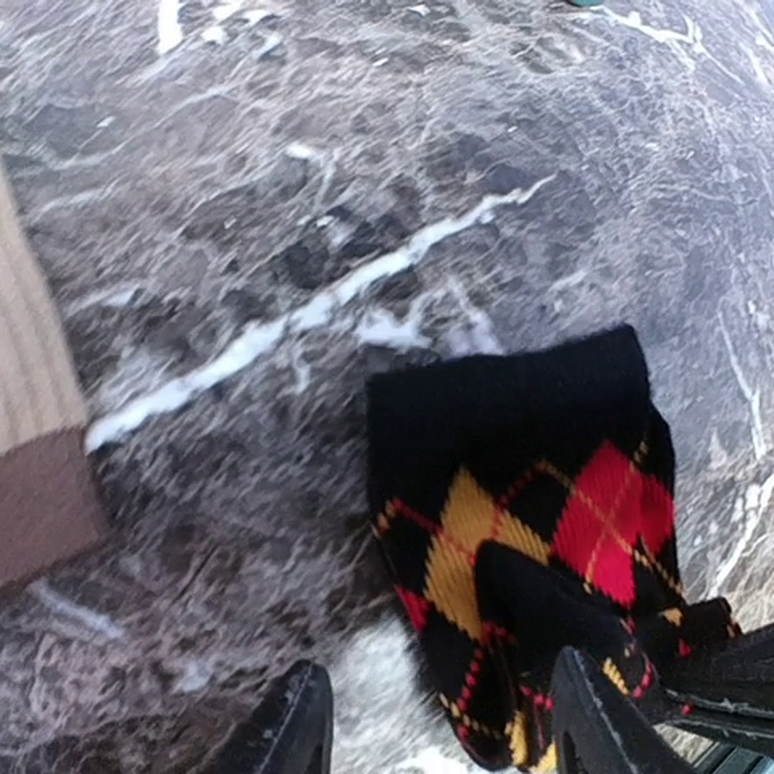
Q: Does the TCP fall short of the argyle sock at pixel [520, 476] after 0.03 m along its heading?
A: Yes
Q: Is the tan sock at pixel [12, 492] positioned less than 0.047 m from the arm's fingertips?
A: No
Q: Along the hand's up/down axis, how far is the argyle sock at pixel [520, 476] from the gripper's pointing line?
A: Up by 0.005 m
Q: How much left-right adjustment before the fingers are lined up with the argyle sock at pixel [520, 476]?
A: Right by 0.022 m
